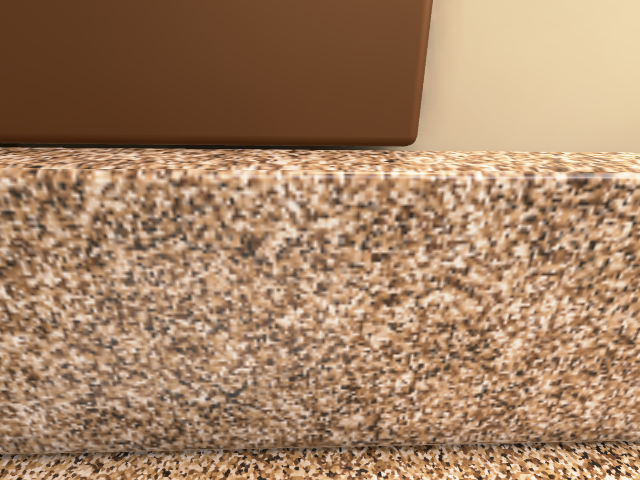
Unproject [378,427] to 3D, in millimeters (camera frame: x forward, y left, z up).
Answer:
(374, -53, -171)

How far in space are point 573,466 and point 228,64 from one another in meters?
0.456

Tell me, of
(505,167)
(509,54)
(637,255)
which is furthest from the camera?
(509,54)

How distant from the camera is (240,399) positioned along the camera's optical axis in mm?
353

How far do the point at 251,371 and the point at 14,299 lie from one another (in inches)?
7.27

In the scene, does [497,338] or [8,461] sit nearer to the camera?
[497,338]

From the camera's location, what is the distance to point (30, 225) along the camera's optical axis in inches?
10.99

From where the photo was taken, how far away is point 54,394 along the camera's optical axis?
34.3 cm

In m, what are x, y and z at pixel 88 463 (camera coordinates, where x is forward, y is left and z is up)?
(0.371, 0.209, -0.202)

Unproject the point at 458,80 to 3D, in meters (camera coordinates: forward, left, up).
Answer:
(0.364, -0.123, 0.141)

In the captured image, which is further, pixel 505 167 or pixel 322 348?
pixel 322 348

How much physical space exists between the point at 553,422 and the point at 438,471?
117 millimetres

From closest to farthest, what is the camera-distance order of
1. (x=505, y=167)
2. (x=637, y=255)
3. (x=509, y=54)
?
(x=505, y=167) < (x=637, y=255) < (x=509, y=54)

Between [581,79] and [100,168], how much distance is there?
40.2cm

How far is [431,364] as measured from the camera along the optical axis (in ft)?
1.131

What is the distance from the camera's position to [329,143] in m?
0.331

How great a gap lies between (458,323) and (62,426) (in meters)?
0.350

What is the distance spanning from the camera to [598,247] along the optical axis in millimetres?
303

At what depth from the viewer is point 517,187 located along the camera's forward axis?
0.281 metres

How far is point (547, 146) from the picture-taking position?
392 millimetres

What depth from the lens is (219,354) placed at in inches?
13.06

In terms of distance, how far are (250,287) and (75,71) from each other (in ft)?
0.664

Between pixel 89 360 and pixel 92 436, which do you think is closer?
pixel 89 360
